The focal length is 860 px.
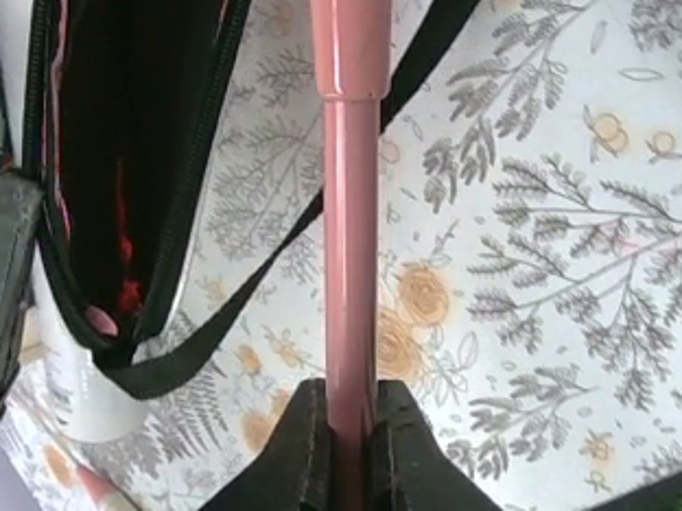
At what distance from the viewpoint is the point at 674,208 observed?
0.916ft

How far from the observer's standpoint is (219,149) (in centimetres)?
43.9

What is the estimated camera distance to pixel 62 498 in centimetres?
82.0

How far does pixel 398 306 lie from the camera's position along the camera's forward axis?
1.277 ft

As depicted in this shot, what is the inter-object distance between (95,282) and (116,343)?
23 millimetres

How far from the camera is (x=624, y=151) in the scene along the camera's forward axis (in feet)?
0.93

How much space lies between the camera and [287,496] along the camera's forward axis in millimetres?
93

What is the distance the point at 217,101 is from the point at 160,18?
3.1 cm

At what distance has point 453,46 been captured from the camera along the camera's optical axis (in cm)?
31.7

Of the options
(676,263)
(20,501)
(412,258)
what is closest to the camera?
(676,263)

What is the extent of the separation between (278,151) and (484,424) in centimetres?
15.8

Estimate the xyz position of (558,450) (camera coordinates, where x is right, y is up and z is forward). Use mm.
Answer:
(91, -82, 353)

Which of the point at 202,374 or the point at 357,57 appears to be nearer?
the point at 357,57

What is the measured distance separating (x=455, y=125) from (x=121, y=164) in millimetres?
127

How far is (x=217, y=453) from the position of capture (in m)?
0.56

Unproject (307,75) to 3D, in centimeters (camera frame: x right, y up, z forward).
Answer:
(-1.5, 7.8, 37.5)

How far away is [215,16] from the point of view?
26.2cm

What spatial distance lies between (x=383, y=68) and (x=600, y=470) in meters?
0.28

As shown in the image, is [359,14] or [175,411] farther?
[175,411]

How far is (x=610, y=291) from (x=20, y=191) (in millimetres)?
201

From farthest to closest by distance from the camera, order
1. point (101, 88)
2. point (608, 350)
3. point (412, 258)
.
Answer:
point (412, 258) → point (608, 350) → point (101, 88)

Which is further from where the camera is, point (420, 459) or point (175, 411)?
point (175, 411)

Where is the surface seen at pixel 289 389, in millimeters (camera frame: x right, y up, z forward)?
(-28, -75, 476)
